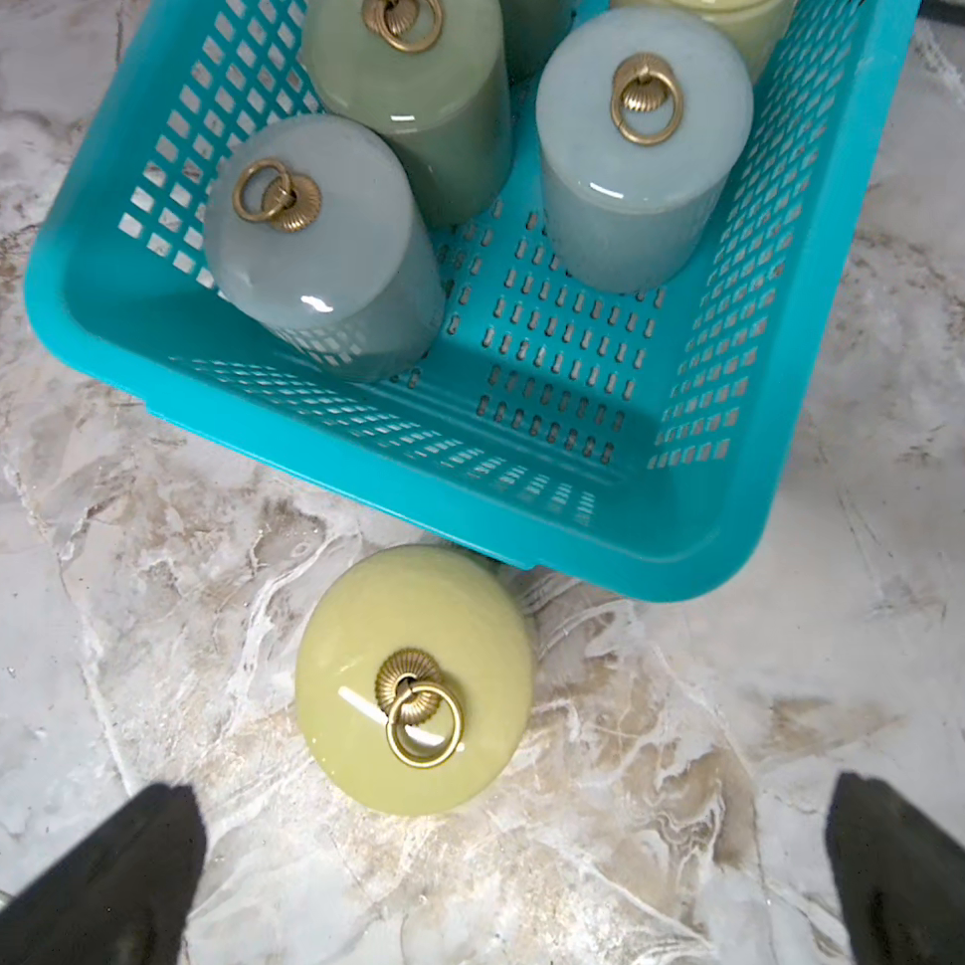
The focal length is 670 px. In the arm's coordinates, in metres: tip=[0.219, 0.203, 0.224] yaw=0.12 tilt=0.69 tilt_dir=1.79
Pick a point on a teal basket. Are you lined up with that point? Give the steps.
Teal basket: pixel (581, 440)
Spot straight below the gripper: (561, 665)
Offset right in the picture ~ 0.010 m
Offset up in the picture ~ 0.095 m
Picture right, in the arm's axes = (cos(yaw), sin(yaw)) = (cos(0.12), sin(0.12)) = (0.993, 0.120)
Picture up, in the arm's axes = (-sin(yaw), cos(yaw)) = (-0.120, 0.993)
Move = offset right * picture right + offset up * picture up = 0.010 * (0.993, 0.120) + 0.095 * (-0.120, 0.993) = (-0.001, 0.096) m
Target = tip + move = (0.219, 0.203) + (-0.001, 0.096) = (0.218, 0.299) m
Distance to move = sqrt((-0.001)**2 + 0.096**2) = 0.096 m
Lined up (within 0.02 m)? 0.096 >= 0.02, so no
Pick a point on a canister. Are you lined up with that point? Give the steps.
Canister: pixel (403, 46)
Spot straight below the gripper: (561, 665)
Offset right in the picture ~ -0.054 m
Offset up in the picture ~ 0.214 m
Picture right, in the arm's axes = (cos(yaw), sin(yaw)) = (cos(0.12), sin(0.12)) = (0.993, 0.120)
Picture up, in the arm's axes = (-sin(yaw), cos(yaw)) = (-0.120, 0.993)
Move = offset right * picture right + offset up * picture up = -0.054 * (0.993, 0.120) + 0.214 * (-0.120, 0.993) = (-0.079, 0.206) m
Target = tip + move = (0.219, 0.203) + (-0.079, 0.206) = (0.140, 0.409) m
Distance to move = sqrt((-0.079)**2 + 0.206**2) = 0.221 m
Lined up (within 0.02 m)? 0.221 >= 0.02, so no
